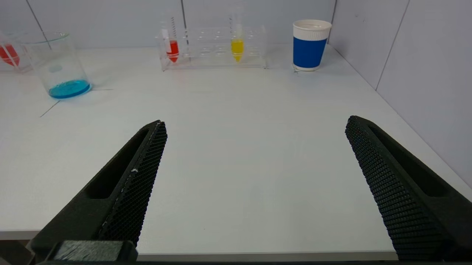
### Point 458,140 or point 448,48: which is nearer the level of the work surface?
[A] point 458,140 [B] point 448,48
[A] point 458,140

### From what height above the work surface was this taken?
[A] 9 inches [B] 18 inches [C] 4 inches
[A] 9 inches

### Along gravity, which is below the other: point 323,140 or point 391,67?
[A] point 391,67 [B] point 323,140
[B] point 323,140

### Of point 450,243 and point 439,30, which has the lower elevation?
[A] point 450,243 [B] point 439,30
[B] point 439,30

